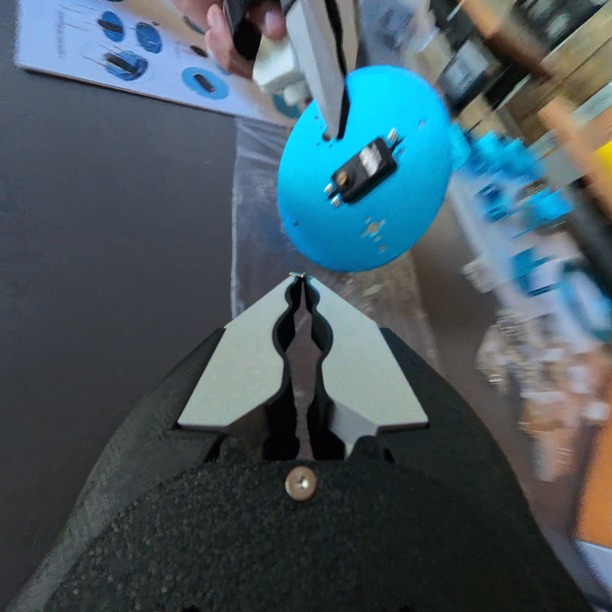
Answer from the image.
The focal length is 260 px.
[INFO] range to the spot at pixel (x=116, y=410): 12 centimeters
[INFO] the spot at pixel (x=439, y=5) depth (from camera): 124 centimeters
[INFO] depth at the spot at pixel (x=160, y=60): 22 centimeters
